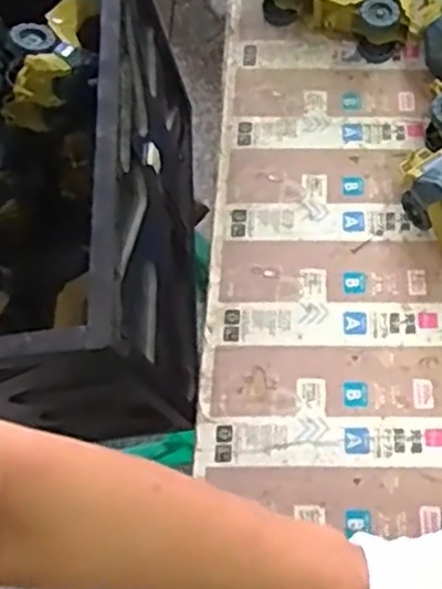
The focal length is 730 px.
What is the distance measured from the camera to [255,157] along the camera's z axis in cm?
69.2

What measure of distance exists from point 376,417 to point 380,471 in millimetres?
40

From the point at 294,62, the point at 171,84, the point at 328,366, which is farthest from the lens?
the point at 171,84

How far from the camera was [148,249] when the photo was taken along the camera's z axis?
70.0 centimetres

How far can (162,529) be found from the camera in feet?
1.313

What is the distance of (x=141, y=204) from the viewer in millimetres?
685

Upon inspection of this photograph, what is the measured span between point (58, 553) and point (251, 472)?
0.777 ft

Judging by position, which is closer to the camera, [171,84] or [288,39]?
[288,39]

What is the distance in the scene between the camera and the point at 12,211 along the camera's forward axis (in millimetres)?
840

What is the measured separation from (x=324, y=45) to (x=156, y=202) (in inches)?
9.24

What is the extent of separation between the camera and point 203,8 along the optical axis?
5.416 feet

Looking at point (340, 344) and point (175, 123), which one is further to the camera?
point (175, 123)

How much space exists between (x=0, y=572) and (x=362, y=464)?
0.295m

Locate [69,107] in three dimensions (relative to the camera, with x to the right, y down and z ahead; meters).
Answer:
(-0.142, -0.177, 0.698)

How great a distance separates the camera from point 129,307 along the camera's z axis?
0.652 m

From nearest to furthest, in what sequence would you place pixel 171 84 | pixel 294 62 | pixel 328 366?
pixel 328 366 < pixel 294 62 < pixel 171 84

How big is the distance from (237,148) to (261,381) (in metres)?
0.223

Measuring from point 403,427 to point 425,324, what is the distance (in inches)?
3.38

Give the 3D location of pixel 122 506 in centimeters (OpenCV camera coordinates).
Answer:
(-4.5, 9.9, 39.1)

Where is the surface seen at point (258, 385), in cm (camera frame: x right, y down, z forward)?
(3.2, 7.1, 62.1)

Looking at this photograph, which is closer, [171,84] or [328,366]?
[328,366]

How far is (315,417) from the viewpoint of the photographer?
606 mm

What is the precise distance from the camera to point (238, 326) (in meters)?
0.639
